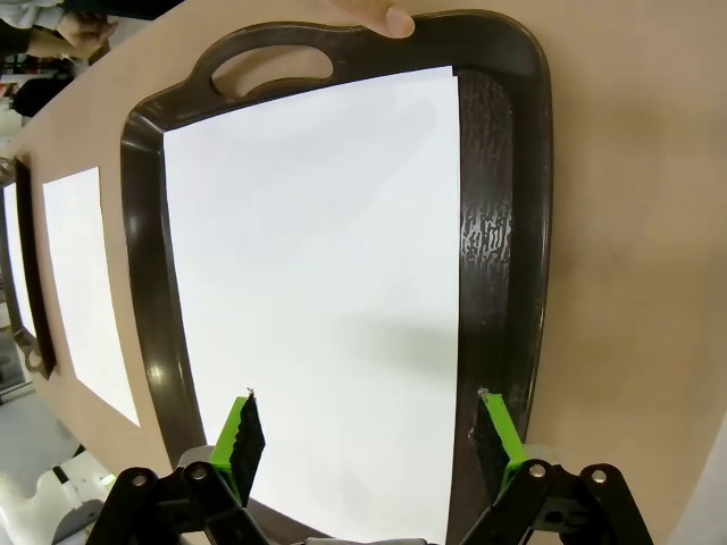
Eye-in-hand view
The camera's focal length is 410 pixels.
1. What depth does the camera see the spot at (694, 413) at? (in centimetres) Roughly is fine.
14 centimetres
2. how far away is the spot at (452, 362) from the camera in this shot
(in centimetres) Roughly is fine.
19 centimetres
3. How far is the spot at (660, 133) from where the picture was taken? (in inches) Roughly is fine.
5 inches
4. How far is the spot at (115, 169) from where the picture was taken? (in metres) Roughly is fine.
0.32 metres
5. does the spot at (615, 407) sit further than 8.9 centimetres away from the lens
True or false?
true
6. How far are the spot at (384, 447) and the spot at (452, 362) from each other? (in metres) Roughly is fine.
0.07 metres
